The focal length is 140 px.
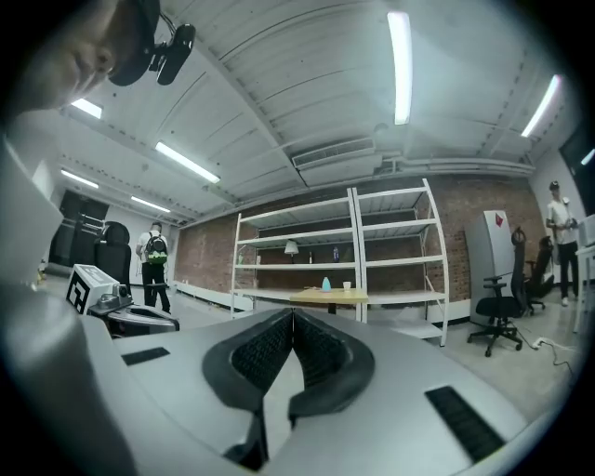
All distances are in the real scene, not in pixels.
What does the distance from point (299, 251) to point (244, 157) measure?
1.950m

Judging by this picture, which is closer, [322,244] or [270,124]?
[270,124]

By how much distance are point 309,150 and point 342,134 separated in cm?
58.9

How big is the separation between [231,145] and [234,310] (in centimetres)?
323.7

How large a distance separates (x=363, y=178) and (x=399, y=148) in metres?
0.801

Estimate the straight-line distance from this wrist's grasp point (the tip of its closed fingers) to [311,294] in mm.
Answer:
1183

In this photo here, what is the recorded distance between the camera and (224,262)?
3297mm

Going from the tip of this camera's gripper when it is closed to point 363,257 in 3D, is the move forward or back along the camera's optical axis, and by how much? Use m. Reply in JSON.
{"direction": "forward", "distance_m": 1.363}

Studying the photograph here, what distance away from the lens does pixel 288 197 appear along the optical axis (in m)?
2.951

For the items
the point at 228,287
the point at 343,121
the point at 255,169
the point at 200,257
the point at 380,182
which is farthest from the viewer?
the point at 200,257

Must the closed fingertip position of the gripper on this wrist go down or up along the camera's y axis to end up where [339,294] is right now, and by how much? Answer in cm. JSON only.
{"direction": "down", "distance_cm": 41.5}

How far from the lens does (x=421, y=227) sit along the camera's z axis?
1430mm

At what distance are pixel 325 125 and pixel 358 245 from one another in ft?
5.550

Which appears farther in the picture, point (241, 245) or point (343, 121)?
point (241, 245)

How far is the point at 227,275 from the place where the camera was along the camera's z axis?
3.169 metres

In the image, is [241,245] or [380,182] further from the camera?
[241,245]

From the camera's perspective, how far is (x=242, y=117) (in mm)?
1469

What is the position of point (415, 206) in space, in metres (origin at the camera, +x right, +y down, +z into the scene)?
(1.876, -0.506, 1.765)

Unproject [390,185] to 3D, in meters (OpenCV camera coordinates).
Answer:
(1.680, -0.938, 2.081)

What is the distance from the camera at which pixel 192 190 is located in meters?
3.035

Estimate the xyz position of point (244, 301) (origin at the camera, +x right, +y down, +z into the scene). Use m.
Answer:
(-1.050, 1.308, 2.733)

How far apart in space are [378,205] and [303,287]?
69.60 inches

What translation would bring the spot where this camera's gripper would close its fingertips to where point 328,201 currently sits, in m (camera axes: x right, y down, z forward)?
(0.464, -0.559, 1.698)

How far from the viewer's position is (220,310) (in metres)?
2.871

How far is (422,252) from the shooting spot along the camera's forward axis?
162.7 centimetres

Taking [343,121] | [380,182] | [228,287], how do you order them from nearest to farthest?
[343,121], [380,182], [228,287]

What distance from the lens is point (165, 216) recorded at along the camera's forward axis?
4.020m
